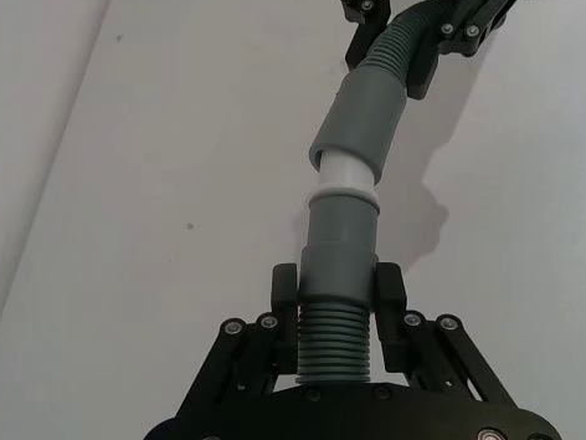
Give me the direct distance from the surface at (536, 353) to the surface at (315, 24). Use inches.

Roughly 13.4 in

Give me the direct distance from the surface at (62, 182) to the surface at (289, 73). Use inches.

Roughly 9.1 in

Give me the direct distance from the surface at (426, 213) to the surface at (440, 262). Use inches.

Roughly 1.5 in

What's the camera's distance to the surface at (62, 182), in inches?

Roughly 18.2 in

